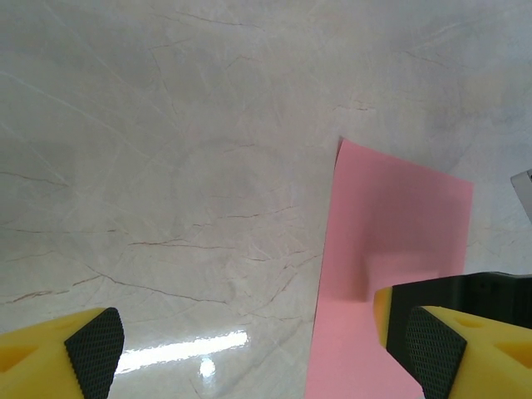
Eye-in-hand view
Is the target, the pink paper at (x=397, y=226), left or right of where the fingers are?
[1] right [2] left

[1] right

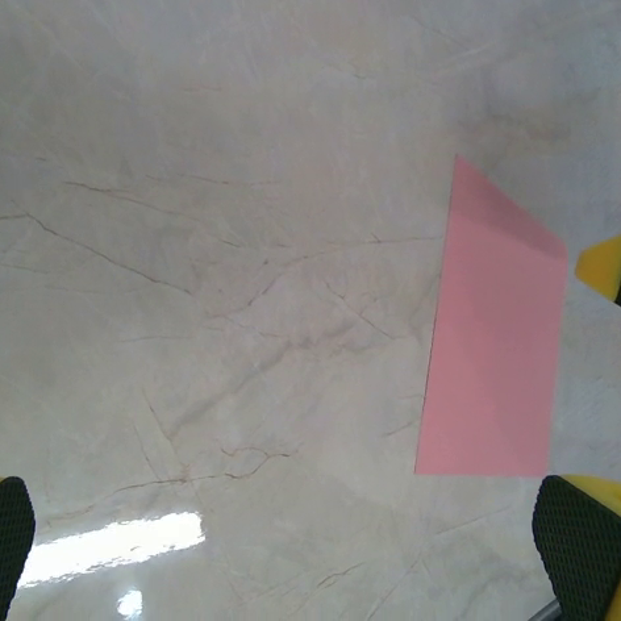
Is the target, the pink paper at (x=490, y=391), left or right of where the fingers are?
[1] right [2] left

[1] right

